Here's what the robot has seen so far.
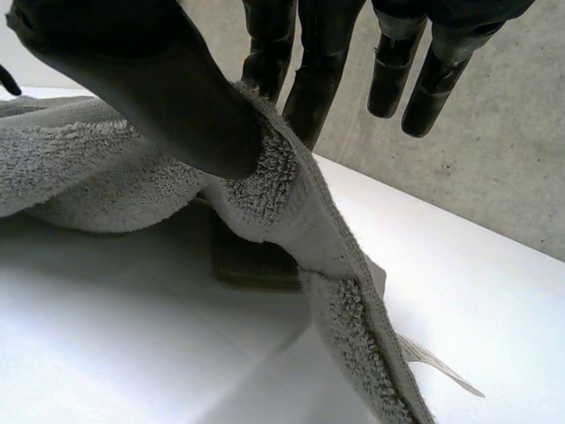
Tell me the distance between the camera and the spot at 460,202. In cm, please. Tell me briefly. About 64.1 cm from the camera.
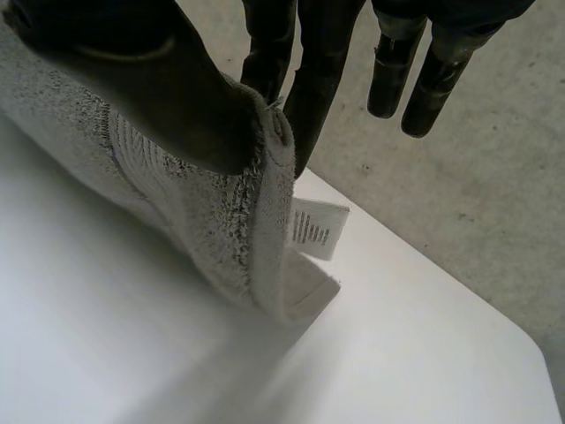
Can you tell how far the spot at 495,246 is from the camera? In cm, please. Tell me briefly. Somewhere near 63.4 cm.
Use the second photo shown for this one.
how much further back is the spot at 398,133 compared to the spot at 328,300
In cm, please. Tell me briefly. Roughly 25.7 cm farther from the camera.
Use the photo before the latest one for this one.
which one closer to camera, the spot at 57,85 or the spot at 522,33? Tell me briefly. Should be the spot at 522,33.
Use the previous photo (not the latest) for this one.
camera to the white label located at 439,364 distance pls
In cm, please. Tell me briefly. About 30.4 cm from the camera.
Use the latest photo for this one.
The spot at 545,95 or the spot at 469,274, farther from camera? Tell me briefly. The spot at 469,274.
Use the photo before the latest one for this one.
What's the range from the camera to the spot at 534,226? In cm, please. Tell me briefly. Roughly 58.4 cm from the viewpoint.
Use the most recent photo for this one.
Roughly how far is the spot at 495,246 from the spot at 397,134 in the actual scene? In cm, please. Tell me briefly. Around 27.4 cm.
